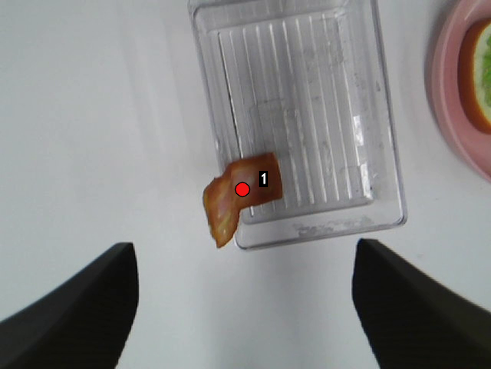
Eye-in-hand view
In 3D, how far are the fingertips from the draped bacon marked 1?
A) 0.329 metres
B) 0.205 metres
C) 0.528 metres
B)
